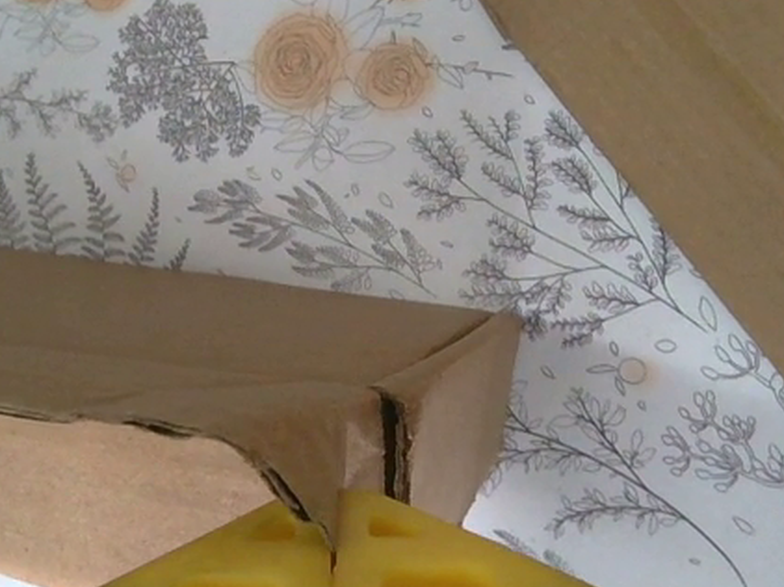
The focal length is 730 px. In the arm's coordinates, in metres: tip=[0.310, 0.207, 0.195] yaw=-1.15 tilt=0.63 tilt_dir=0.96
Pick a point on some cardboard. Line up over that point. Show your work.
Cardboard: at (732, 69)
Going straight down, the gripper lands at: (496, 395)
Gap right in the picture: about 0.080 m
Gap up in the picture: about 0.105 m
Picture right, in the arm's axes = (cos(yaw), sin(yaw)) = (cos(-1.15), sin(-1.15)) = (0.408, -0.913)
Picture up, in the arm's axes = (-sin(yaw), cos(yaw)) = (0.913, 0.408)
Move = gap right * picture right + gap up * picture up = 0.080 * (0.408, -0.913) + 0.105 * (0.913, 0.408) = (0.129, -0.030) m
Goal = tip + move = (0.310, 0.207) + (0.129, -0.030) = (0.439, 0.177) m
Distance to move = sqrt(0.129^2 + (-0.030)^2) = 0.132 m
Lined up before the move (within 0.02 m)? 0.132 >= 0.02, so no
